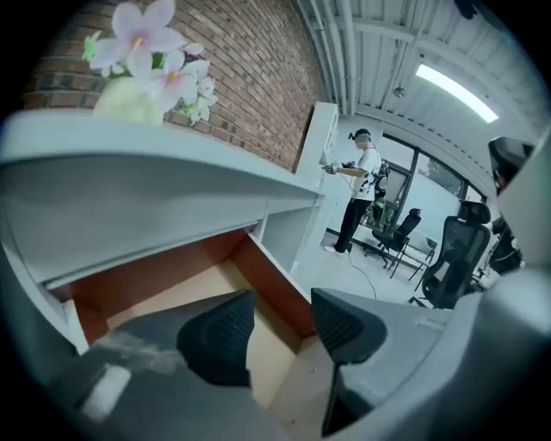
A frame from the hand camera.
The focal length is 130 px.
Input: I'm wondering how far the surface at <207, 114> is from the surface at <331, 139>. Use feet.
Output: About 5.5 feet
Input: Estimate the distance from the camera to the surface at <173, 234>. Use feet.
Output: About 0.4 feet
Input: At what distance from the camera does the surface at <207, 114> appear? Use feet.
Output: About 1.6 feet
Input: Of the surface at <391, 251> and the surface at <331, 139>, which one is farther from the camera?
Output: The surface at <391, 251>
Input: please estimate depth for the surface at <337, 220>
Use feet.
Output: About 8.4 feet
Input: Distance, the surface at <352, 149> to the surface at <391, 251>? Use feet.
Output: About 7.3 feet
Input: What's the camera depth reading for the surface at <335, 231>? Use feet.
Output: About 8.5 feet
